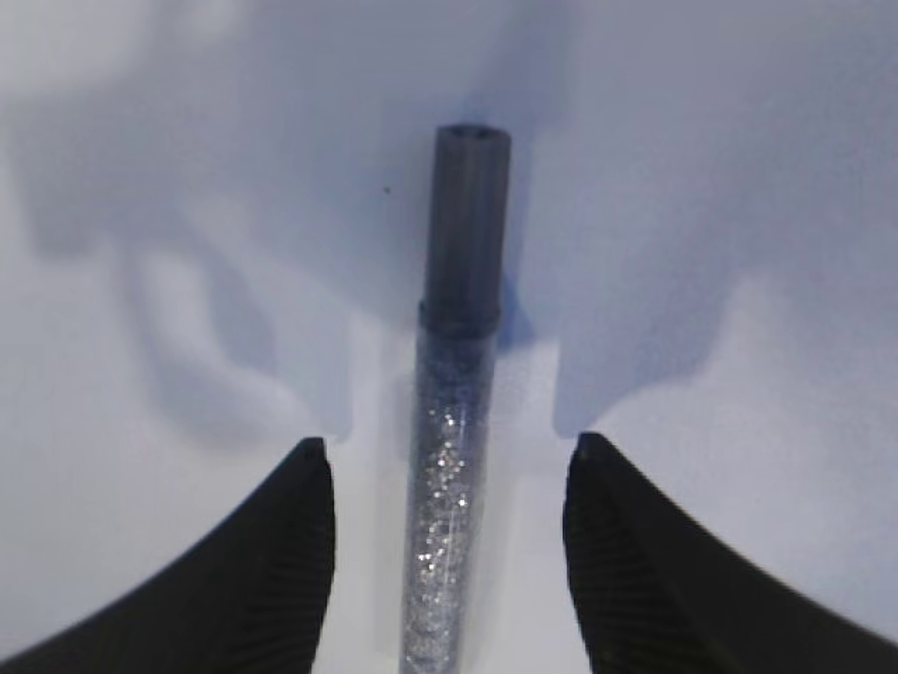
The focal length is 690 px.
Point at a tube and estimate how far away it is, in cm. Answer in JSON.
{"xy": [452, 534], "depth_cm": 13.7}
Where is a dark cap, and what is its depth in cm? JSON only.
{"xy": [463, 226], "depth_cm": 10.9}
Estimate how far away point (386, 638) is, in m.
0.165
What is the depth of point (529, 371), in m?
0.132
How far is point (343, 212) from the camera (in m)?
0.120
